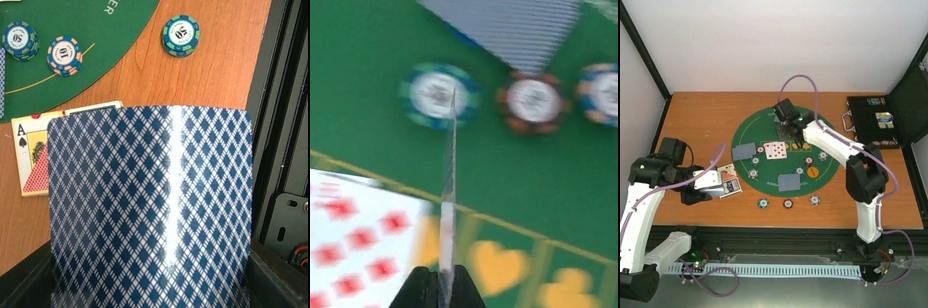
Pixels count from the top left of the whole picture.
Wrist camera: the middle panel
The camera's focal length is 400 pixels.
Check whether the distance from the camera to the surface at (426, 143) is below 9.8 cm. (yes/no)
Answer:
no
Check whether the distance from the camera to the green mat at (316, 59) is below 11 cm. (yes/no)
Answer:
no
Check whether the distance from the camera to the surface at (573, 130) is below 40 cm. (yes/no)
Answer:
yes
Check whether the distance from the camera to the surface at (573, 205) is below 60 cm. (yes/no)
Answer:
yes
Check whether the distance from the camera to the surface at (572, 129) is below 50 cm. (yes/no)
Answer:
yes
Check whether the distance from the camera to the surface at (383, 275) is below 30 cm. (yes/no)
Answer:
yes
